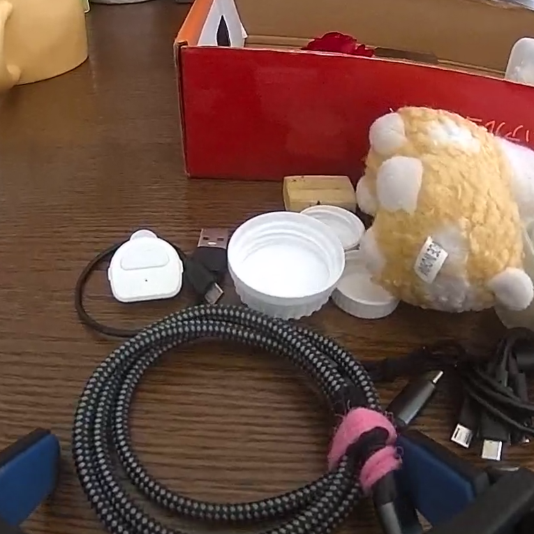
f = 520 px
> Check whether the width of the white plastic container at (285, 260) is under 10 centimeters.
yes
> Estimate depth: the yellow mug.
approx. 32.2 centimeters
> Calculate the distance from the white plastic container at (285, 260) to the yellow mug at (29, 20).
approx. 29.4 centimeters
